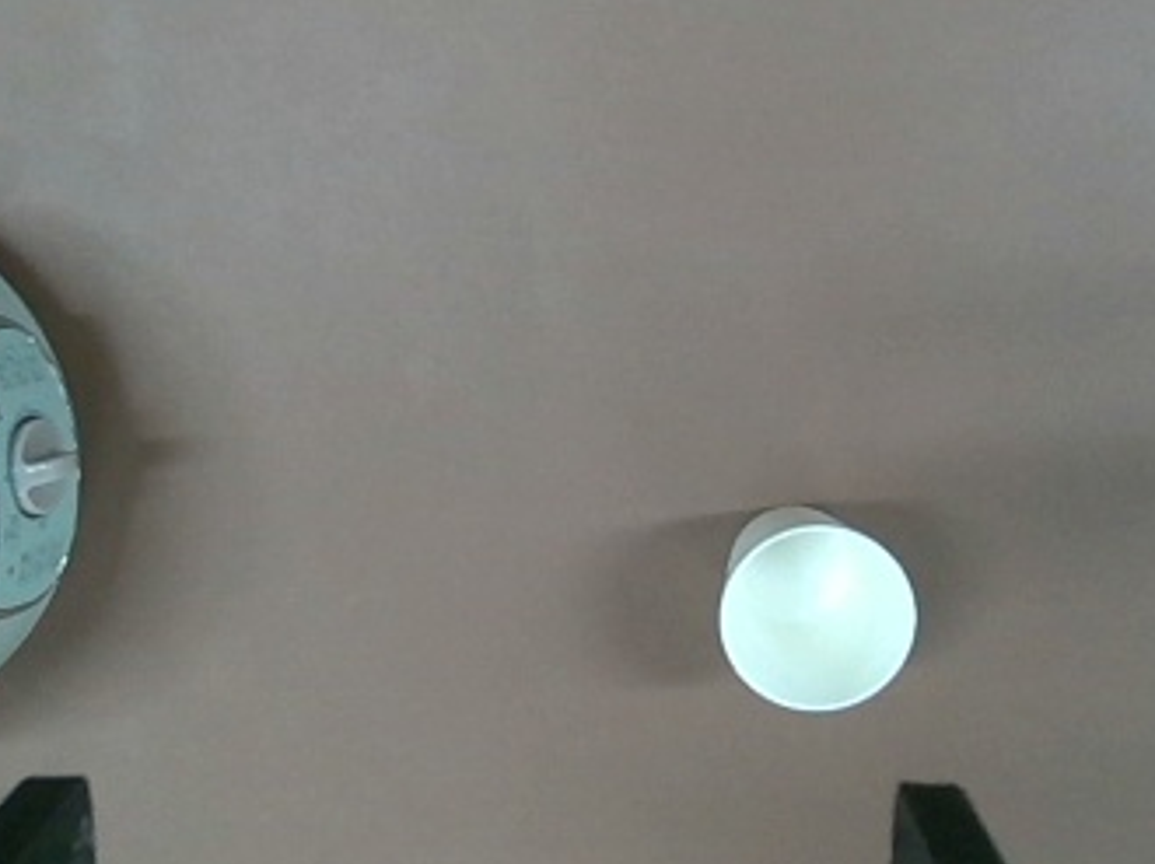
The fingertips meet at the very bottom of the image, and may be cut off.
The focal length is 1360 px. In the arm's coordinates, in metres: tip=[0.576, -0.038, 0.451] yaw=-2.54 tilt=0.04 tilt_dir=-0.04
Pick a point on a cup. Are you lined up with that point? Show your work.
Cup: pixel (820, 606)
Spot straight below the gripper: (591, 417)
Offset right in the picture: about 0.091 m
Offset up in the picture: about -0.069 m
Picture right, in the arm's axes = (cos(yaw), sin(yaw)) = (cos(-2.54), sin(-2.54)) = (-0.824, -0.566)
Picture up, in the arm's axes = (-sin(yaw), cos(yaw)) = (0.566, -0.824)
Move = offset right * picture right + offset up * picture up = 0.091 * (-0.824, -0.566) + (-0.069) * (0.566, -0.824) = (-0.114, 0.005) m
New position = tip + move = (0.576, -0.038) + (-0.114, 0.005) = (0.462, -0.033) m
Distance to move = sqrt((-0.114)^2 + 0.005^2) = 0.114 m
Lined up (within 0.02 m)? 0.114 >= 0.02, so no
